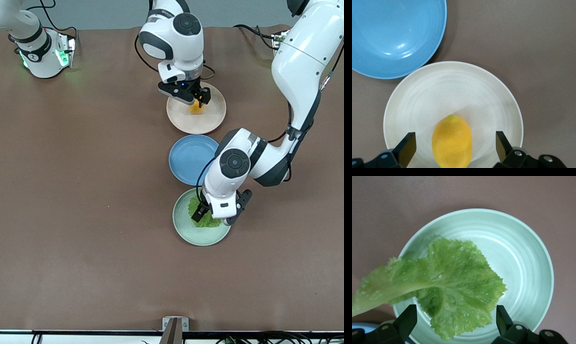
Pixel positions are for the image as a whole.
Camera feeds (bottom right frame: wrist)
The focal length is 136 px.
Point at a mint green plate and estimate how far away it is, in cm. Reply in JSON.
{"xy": [523, 256], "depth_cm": 17.6}
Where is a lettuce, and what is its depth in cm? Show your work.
Position in the image: (450, 288)
Opposite edges: (375, 269), (497, 300)
Apparent size = √((497 − 375)² + (300 − 269)²) = 126 px
Physical size ≈ 13.1 cm
Distance from the camera = focal length × physical size / apparent size = 136 × 13.1 / 126 = 14.1 cm
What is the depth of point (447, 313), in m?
0.14
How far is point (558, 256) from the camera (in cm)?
19.7
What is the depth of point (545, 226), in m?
0.18
